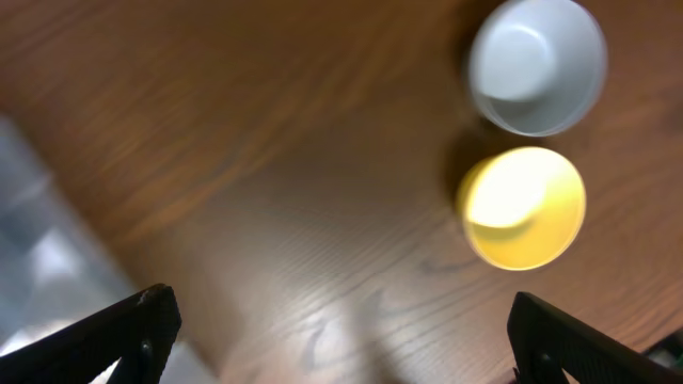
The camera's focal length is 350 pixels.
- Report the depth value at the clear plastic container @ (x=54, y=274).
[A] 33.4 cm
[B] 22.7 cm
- A
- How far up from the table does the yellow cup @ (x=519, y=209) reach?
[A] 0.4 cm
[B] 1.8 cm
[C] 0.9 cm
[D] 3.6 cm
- D
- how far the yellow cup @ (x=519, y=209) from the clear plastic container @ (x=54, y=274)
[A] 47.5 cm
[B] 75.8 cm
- A
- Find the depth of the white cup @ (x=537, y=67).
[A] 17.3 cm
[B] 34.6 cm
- B
